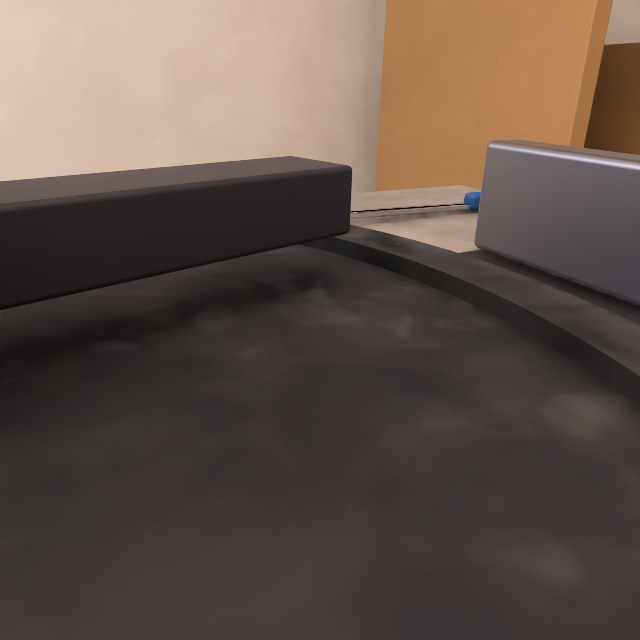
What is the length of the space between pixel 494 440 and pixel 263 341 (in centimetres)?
7.4

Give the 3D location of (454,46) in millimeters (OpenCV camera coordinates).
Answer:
(401, -816, 1666)

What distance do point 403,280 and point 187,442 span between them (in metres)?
0.131

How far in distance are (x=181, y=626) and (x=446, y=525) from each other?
48 millimetres

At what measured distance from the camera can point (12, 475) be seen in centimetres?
10.9

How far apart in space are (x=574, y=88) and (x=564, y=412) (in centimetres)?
144.5

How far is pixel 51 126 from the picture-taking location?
169.1 centimetres

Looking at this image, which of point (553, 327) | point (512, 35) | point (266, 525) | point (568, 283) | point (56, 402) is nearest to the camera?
point (266, 525)

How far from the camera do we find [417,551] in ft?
0.311

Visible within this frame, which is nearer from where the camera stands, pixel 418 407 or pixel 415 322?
pixel 418 407

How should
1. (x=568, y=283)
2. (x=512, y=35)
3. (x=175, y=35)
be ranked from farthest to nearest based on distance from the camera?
(x=175, y=35) → (x=512, y=35) → (x=568, y=283)

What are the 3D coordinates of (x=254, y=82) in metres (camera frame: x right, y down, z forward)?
(-0.226, -0.820, 1.928)

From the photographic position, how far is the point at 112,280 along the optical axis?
0.491 ft

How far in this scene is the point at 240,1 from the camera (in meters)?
1.814

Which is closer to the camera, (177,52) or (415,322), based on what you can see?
(415,322)

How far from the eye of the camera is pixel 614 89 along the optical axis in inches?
67.39

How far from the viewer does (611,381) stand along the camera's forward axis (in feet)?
0.493

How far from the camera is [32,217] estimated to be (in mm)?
131

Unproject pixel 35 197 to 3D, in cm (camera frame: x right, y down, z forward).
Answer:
(-6.9, -3.0, 13.5)

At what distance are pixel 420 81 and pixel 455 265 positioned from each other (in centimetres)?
179.5

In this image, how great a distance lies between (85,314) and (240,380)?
2.74 inches

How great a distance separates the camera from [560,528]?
101 millimetres

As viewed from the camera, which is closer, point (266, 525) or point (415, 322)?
point (266, 525)
